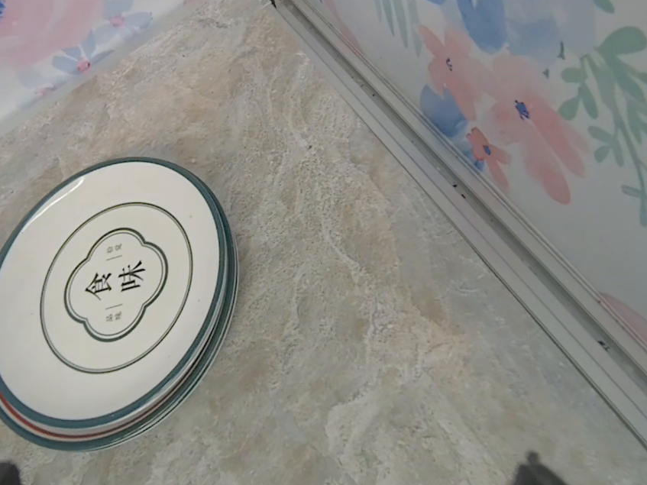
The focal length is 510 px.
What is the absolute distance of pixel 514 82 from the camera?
1.035 ft

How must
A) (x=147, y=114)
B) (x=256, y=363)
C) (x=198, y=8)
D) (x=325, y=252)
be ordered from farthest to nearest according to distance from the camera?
(x=198, y=8)
(x=147, y=114)
(x=325, y=252)
(x=256, y=363)

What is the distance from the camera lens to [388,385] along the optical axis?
1.071 ft

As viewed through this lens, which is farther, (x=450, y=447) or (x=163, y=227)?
(x=163, y=227)

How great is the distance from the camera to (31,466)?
0.34 metres

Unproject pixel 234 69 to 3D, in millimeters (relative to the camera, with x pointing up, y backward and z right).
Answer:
(148, -451, -84)

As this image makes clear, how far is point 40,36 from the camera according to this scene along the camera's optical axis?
0.47m

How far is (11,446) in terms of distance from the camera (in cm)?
34.8

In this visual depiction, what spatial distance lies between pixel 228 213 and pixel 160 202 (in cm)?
5.2

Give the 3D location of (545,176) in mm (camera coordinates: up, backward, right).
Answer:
(41, -344, 139)

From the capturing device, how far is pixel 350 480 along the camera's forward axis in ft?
1.01

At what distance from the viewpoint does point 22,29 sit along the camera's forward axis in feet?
1.48

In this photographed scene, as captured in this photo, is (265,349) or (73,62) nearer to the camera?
(265,349)

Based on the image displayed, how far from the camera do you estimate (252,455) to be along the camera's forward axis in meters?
0.32

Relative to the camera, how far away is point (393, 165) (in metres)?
0.39

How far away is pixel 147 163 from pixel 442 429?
0.26 m

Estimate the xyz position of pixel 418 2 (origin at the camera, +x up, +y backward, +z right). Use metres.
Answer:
(0.157, -0.354, 0.064)

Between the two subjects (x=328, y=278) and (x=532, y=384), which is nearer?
(x=532, y=384)

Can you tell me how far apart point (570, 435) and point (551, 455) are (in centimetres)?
1.5

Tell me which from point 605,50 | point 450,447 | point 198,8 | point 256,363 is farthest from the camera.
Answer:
point 198,8

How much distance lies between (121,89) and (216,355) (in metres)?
0.27

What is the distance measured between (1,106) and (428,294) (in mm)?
457

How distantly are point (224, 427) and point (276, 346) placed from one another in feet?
0.19
